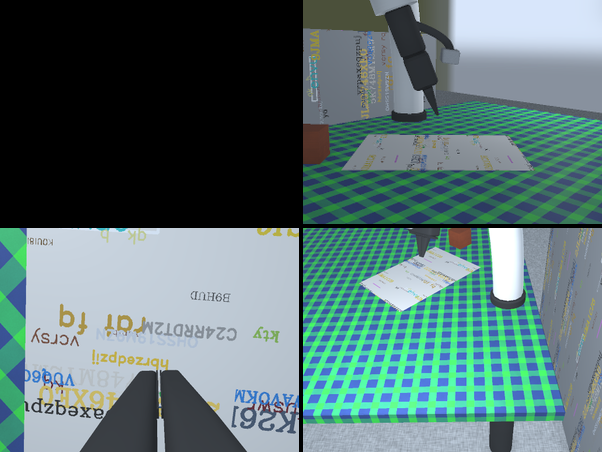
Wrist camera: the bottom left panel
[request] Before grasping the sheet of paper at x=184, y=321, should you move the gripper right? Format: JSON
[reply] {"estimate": true}
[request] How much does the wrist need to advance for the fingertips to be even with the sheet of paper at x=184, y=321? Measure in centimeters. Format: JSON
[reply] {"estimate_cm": 6.5}
